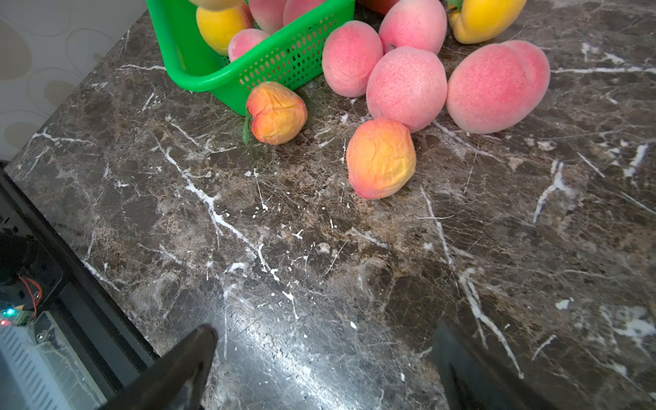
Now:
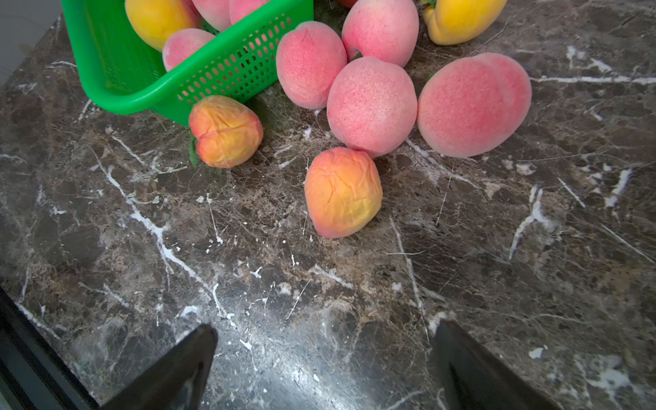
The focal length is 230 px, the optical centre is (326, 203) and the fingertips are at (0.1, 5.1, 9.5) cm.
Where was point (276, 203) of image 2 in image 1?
[316, 176]
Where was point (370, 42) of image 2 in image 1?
[405, 37]
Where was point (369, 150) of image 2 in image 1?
[405, 123]
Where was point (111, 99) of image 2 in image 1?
[187, 79]
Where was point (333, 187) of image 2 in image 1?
[376, 147]
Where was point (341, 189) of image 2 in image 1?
[383, 148]
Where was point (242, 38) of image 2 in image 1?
[293, 37]
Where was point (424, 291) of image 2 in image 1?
[454, 250]
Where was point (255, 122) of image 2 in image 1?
[302, 104]
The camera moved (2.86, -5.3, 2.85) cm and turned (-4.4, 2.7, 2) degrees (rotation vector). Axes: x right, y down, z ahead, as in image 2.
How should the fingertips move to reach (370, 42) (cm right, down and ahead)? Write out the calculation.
In image 1: (405, 37)
Lens distortion: small, but non-square pixels can throw off triangulation
Estimated depth ≈ 22.1 cm
Right of the camera ≈ 4.2 cm
Down from the camera ≈ -14.4 cm
From the fingertips = (right, down, depth) − fingertips = (4.2, -14.4, 22.1) − (0.1, 5.1, 9.5) = (4.1, -19.5, 12.6) cm
Is that point where the fingertips would close? no
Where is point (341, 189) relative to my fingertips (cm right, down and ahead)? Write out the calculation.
In image 1: (383, 148)
Lens distortion: small
Without the rotation = (383, 148) rotated by (4.4, -2.7, -2) degrees = (370, 128)
Shift in y = 128 − 189 = -61 px
Pixels from centre = 128 − 203 = -75 px
Depth = (focal length × move down − pixels from centre × move ahead) / shift = (230 × (-5.3) − (-75) × 2.85) / (-61) = (-1219 − (-213.75)) / (-61) = -1005.25 / (-61) = 16.5 cm
Right of the camera = (x − centre x) × depth / focal length = (341 − 326) × 16.5 / 230 = 1.1 cm
Down from the camera = (y − centre y) × depth / focal length = (189 − 203) × 16.5 / 230 = -1.0 cm
From the fingertips = (right, down, depth) − fingertips = (1.1, -1.0, 16.5) − (0.1, 5.1, 9.5) = (1.0, -6.1, 7.0) cm
Is that point where the fingertips would close? no
